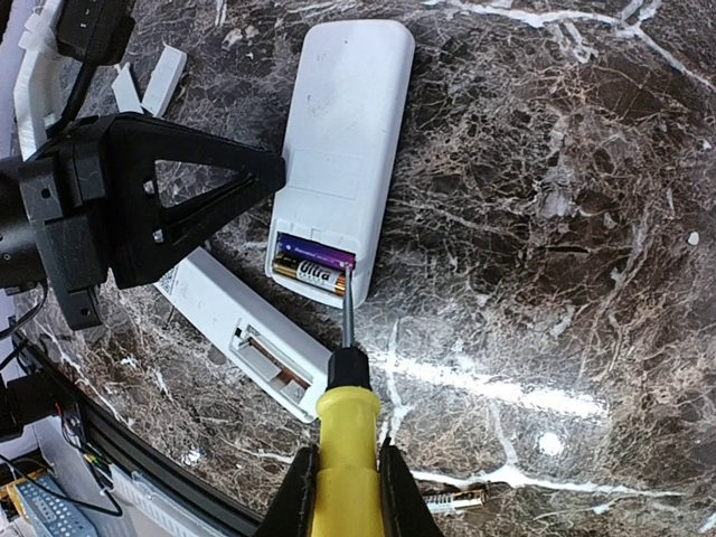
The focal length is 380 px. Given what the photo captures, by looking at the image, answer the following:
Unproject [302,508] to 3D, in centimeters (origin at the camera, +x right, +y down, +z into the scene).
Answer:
(-0.9, 4.6, 6.4)

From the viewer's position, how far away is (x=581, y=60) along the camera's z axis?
12.5cm

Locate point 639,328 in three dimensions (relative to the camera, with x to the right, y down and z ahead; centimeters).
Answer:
(12.5, 2.5, 13.0)

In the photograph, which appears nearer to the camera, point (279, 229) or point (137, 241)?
point (137, 241)

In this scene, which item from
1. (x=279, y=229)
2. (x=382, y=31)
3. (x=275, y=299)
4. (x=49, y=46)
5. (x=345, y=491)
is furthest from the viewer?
(x=275, y=299)

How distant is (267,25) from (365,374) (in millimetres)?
194

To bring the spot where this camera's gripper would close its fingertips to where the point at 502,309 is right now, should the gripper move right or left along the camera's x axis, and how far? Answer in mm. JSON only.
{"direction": "right", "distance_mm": 67}

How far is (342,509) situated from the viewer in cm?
6.5

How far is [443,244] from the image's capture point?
6.47 inches

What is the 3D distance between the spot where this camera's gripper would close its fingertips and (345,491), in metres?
0.024

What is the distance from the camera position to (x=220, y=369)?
23.6 centimetres

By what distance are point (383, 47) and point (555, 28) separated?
0.255 feet

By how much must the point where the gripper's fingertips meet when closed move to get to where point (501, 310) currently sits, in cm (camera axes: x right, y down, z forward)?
(6.7, -3.4, 6.3)

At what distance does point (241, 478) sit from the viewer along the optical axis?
0.248 meters

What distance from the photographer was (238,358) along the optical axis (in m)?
0.200

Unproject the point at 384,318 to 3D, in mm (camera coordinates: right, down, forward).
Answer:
(18, 23, 182)

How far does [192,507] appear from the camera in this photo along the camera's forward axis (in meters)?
0.288

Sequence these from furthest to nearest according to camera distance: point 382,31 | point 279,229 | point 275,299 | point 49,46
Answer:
point 275,299 → point 279,229 → point 382,31 → point 49,46

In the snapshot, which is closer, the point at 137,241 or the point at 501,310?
the point at 137,241

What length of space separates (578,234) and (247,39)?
0.204 meters

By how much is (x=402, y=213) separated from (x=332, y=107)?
56 millimetres

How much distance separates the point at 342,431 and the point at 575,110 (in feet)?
0.489

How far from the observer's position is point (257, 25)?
0.190 meters

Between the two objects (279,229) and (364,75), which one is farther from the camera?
(279,229)

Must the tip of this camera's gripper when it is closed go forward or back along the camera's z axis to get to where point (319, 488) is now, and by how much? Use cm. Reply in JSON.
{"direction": "back", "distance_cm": 2.0}

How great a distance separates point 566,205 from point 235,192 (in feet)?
0.468

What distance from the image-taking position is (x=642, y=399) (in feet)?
0.430
